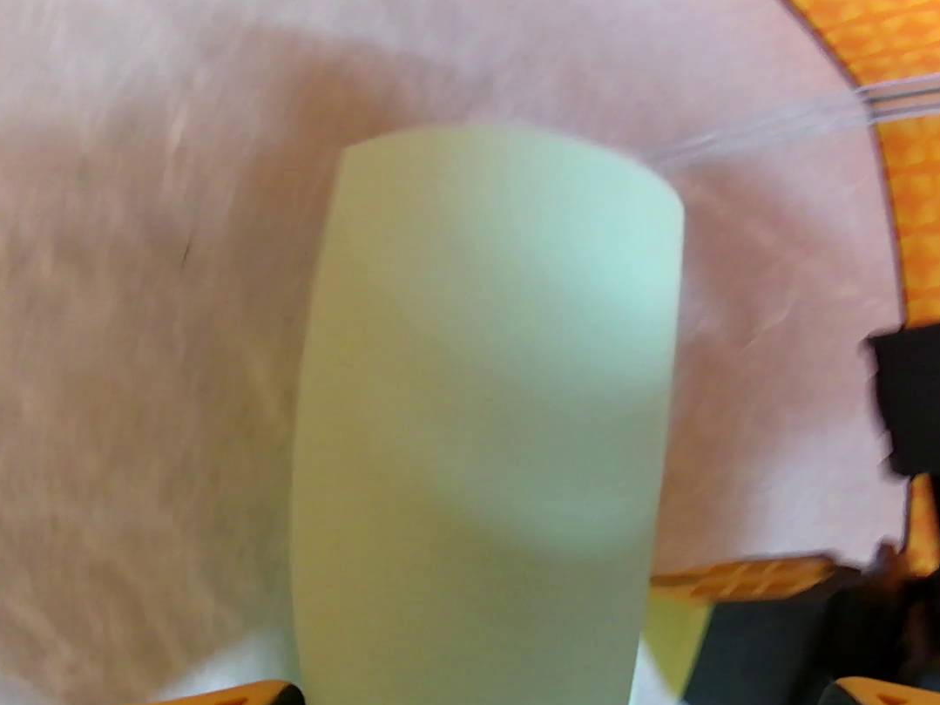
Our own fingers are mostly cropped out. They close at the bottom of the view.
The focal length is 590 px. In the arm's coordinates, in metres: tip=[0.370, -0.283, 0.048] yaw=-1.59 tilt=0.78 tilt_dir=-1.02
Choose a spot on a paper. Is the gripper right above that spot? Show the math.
Paper: pixel (479, 446)
Spot straight below the gripper: (514, 695)
Offset right in the image ≈ -0.010 m
Offset up in the image ≈ 0.044 m
Image right, in the arm's axes = (cos(yaw), sin(yaw)) = (cos(-1.59), sin(-1.59)) = (-0.019, -1.000)
Image up, in the arm's axes = (-sin(yaw), cos(yaw)) = (1.000, -0.019)
Move = offset right * image right + offset up * image up = -0.010 * (-0.019, -1.000) + 0.044 * (1.000, -0.019) = (0.044, 0.009) m
Target = tip + move = (0.370, -0.283) + (0.044, 0.009) = (0.414, -0.274) m
Length of the move = sqrt(0.044^2 + 0.009^2) = 0.045 m
Lined up (within 0.02 m)? 0.045 >= 0.02, so no
